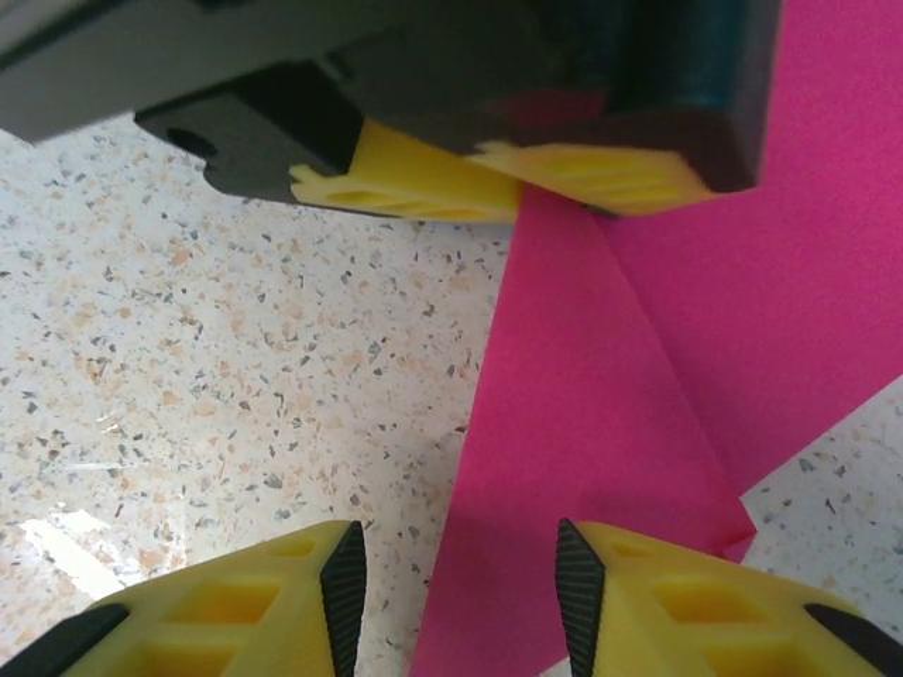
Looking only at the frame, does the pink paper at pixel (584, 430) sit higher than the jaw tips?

Yes.

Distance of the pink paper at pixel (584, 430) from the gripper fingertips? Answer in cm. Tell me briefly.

Around 5.0 cm, I'd say.

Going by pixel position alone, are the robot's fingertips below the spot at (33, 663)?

No.

